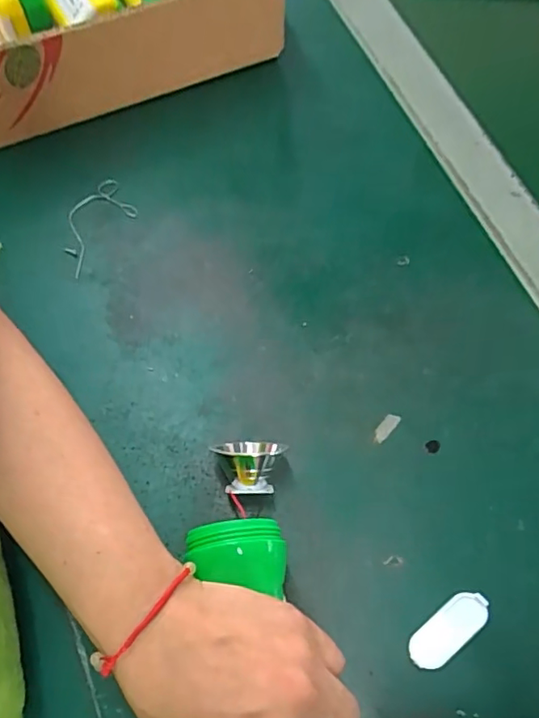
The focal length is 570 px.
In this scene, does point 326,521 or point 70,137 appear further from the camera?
point 70,137

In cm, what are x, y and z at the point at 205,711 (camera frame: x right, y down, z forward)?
(-2.5, 13.8, 19.9)

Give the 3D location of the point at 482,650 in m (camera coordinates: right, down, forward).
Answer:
(0.114, 0.157, 0.290)

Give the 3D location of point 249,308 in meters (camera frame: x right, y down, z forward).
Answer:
(-0.015, -0.029, 0.397)

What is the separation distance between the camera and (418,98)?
19.89 inches

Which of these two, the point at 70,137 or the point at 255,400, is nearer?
the point at 255,400

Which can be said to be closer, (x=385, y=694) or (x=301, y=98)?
(x=385, y=694)

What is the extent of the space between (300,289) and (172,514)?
175 millimetres

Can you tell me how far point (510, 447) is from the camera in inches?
14.03

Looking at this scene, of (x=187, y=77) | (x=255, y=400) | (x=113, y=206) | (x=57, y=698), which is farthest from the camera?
(x=187, y=77)

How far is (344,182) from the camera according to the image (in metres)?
0.454

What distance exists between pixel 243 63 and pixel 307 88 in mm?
55

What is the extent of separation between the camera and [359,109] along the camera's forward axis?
490mm

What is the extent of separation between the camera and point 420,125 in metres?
0.488

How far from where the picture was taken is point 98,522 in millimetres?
239

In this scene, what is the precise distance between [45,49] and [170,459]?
0.960 ft

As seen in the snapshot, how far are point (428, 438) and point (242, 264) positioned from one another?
17.5 cm

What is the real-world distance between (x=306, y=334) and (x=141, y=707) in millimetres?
249

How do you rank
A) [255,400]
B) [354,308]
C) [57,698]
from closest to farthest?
[57,698]
[255,400]
[354,308]

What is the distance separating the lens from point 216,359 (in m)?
0.379

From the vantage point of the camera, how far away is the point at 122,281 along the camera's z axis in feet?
1.347

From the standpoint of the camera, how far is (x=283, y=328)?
0.390 metres

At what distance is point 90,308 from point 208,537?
0.197 m
